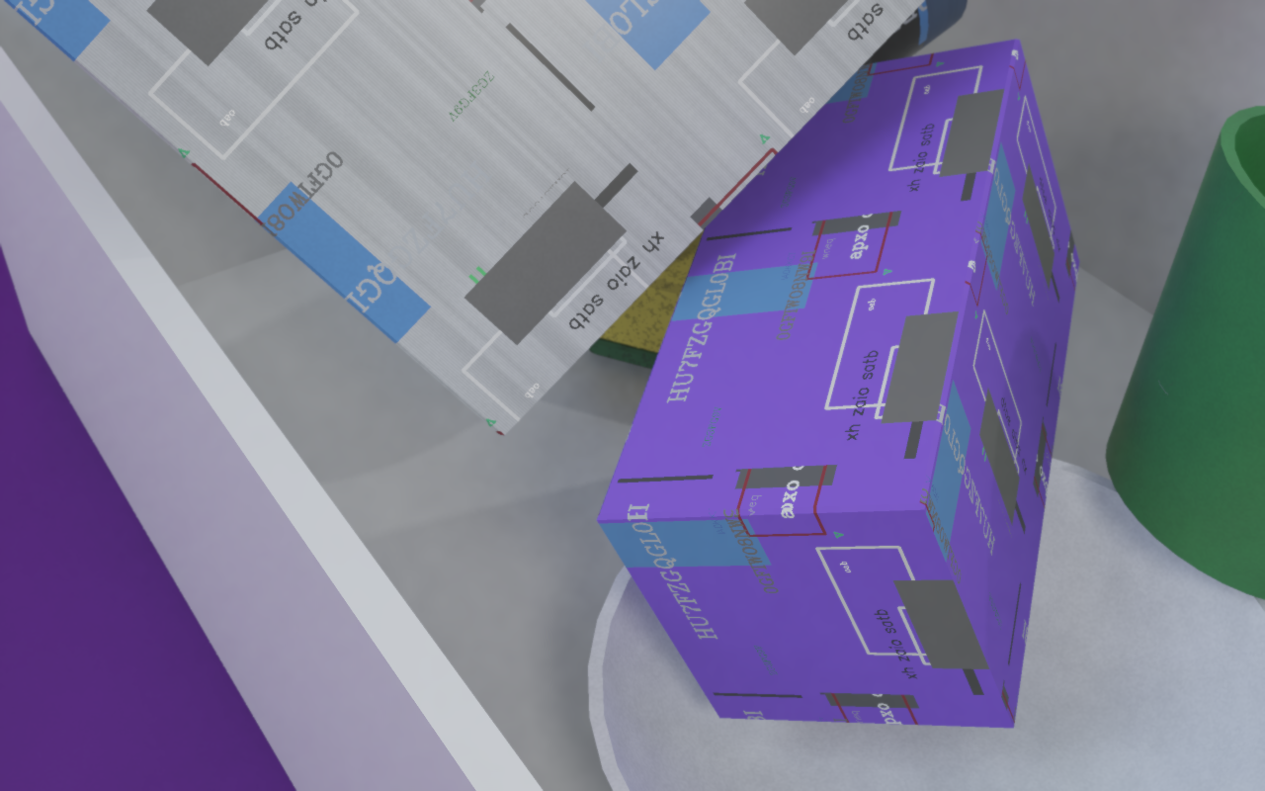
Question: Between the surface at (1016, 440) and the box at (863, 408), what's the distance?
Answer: ~5.3 cm

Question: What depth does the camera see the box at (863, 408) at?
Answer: ~28.3 cm

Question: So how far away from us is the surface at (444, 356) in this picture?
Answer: ~32.1 cm

